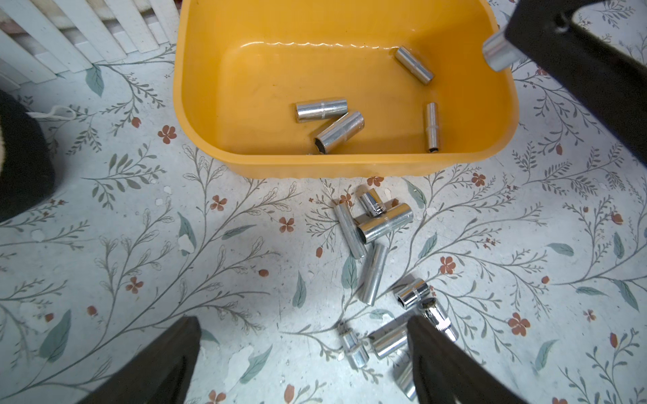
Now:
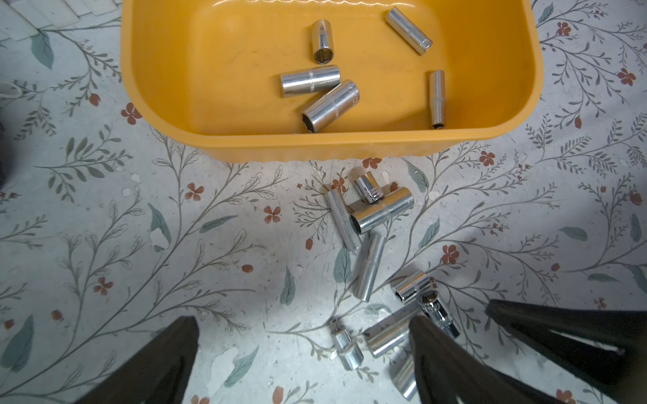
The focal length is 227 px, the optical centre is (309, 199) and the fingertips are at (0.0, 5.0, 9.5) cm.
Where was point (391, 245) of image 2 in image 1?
[393, 255]
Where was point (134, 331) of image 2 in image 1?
[160, 327]
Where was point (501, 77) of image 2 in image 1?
[486, 110]
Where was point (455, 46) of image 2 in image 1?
[447, 82]
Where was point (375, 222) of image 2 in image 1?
[379, 233]
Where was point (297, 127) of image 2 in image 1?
[310, 149]
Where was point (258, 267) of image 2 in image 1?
[273, 271]
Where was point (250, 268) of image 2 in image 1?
[266, 272]
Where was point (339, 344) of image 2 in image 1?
[346, 344]
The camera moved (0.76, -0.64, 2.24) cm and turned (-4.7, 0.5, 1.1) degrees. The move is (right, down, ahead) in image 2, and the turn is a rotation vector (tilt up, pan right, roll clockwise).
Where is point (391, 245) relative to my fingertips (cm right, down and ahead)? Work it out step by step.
Match in image 1: (393, 255)
Lens distortion: small, but non-square pixels can throw off triangulation
Depth by eye ≈ 18.1 cm
Right of the camera ≈ 6.6 cm
Down from the camera ≈ 3.4 cm
From the fingertips = (right, down, depth) - fingertips = (6.6, 3.4, 18.1) - (0.0, 5.0, 9.5) = (6.6, -1.6, 8.6) cm
Between the fingers? no
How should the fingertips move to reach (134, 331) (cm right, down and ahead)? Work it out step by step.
Match in image 1: (160, 327)
Lens distortion: small
With the camera's turn undone = (160, 327) rotated by (4.7, -0.5, -1.1) degrees = (166, 307)
Disparity in x = 166 - 134 = 32 px
Pixels from centre = 166 - 309 = -143 px
Depth = (focal length × move right - pixels from centre × move ahead) / disparity = (227 × 0.76 - (-143) × 2.24) / 32 = (172.52 - (-320.32)) / 32 = 492.84 / 32 = 15.4 cm
Right of the camera ≈ -11.8 cm
Down from the camera ≈ 8.4 cm
From the fingertips = (right, down, depth) - fingertips = (-11.8, 8.4, 15.4) - (0.0, 5.0, 9.5) = (-11.8, 3.4, 5.9) cm
Between the fingers? no
